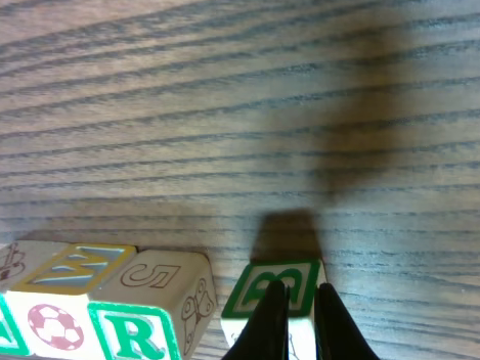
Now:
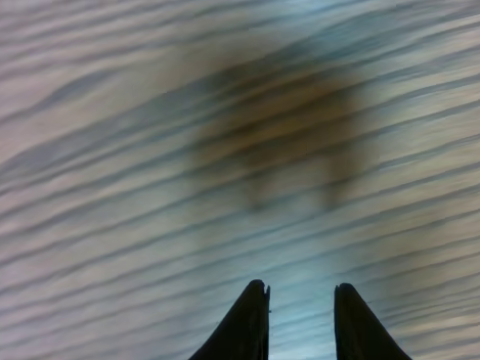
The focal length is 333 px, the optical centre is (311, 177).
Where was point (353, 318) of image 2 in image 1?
on the gripper
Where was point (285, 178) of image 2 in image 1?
out of view
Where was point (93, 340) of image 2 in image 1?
[369, 212]
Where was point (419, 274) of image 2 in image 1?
out of view
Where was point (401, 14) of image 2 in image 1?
out of view
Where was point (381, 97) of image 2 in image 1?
out of view
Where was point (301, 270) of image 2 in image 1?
out of view
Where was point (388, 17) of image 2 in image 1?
out of view
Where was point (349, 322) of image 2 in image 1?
on the gripper
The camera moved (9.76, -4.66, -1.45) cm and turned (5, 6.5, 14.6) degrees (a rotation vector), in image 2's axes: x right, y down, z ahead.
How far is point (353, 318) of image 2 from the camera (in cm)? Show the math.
Same point in image 1: it moves with the camera, so can't triangulate
Estimated depth ≈ 7.1 cm
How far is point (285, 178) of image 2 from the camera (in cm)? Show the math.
Same point in image 1: out of view, so can't triangulate
Estimated depth ≈ 11.5 cm
